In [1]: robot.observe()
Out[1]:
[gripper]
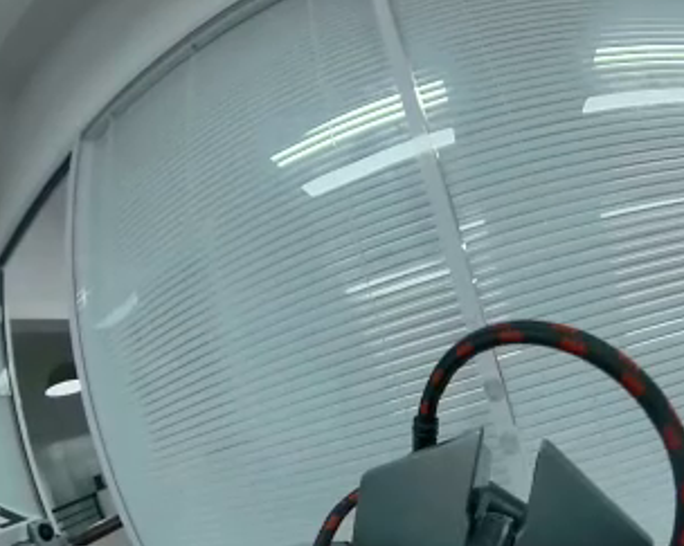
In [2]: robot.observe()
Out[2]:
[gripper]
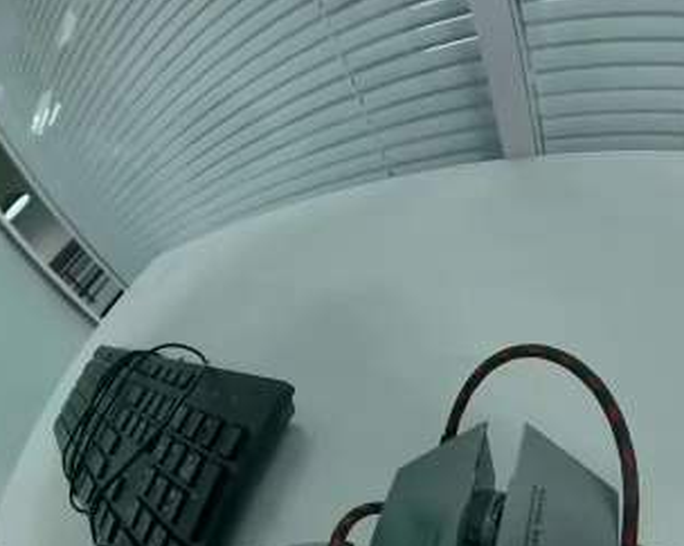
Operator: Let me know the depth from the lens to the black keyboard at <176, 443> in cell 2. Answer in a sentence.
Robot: The black keyboard at <176, 443> in cell 2 sits about 19.8 cm away.
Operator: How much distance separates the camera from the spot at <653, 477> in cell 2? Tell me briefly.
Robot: 7.1 cm or so.
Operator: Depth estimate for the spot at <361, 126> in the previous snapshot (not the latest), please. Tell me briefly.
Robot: That's 78.6 cm.
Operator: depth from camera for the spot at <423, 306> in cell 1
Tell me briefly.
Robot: 63.0 cm from the camera.
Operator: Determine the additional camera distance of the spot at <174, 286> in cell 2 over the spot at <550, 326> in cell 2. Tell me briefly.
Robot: by 39.2 cm
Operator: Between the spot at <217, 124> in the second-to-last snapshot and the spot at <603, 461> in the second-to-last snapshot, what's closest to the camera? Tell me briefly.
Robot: Going with the spot at <603, 461> in the second-to-last snapshot.
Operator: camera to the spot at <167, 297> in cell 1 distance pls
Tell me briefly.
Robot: The depth is 94.7 cm.
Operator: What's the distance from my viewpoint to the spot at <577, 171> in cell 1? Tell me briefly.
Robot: Depth: 56.0 cm.
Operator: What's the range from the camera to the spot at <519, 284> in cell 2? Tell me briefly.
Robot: The depth is 18.3 cm.
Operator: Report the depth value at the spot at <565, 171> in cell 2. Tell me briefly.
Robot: Around 26.1 cm.
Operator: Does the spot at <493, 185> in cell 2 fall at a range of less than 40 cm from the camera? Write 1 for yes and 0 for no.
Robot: 1
